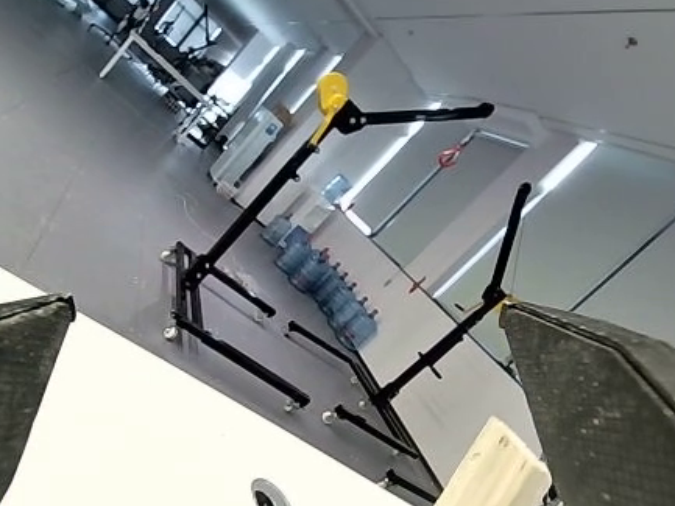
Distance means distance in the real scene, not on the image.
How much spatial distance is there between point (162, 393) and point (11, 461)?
0.415 m

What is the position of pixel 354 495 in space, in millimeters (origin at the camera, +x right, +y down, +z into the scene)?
(21, 312, 598)

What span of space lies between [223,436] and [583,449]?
46.2 cm

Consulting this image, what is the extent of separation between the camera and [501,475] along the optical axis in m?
0.209

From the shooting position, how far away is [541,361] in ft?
0.283

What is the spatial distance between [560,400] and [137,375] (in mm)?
442

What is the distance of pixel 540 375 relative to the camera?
86 mm

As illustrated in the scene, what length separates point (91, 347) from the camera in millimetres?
421

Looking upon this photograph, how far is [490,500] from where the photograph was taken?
0.678 ft

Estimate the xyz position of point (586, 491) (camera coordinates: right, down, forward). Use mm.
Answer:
(37, 35, 72)

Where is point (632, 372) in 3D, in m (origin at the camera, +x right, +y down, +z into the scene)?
(0.039, 0.016, 0.065)

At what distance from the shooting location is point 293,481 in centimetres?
51.4

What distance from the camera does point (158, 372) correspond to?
0.474 m

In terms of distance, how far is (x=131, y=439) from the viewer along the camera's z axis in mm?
374

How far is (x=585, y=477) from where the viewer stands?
0.073 m
